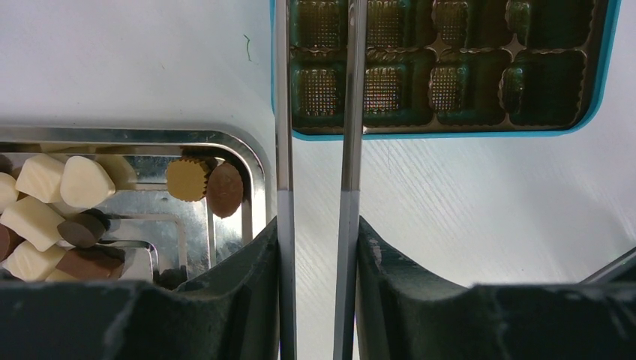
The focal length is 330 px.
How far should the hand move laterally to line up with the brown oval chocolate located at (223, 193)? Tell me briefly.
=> About 6.5 cm left.
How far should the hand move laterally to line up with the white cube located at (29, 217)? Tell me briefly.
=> About 19.3 cm left.
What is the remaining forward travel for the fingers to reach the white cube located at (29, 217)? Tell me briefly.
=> Roughly 3.8 cm.
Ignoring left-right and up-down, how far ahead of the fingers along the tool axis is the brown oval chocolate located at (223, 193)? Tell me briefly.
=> 5.3 cm in the pointing direction.
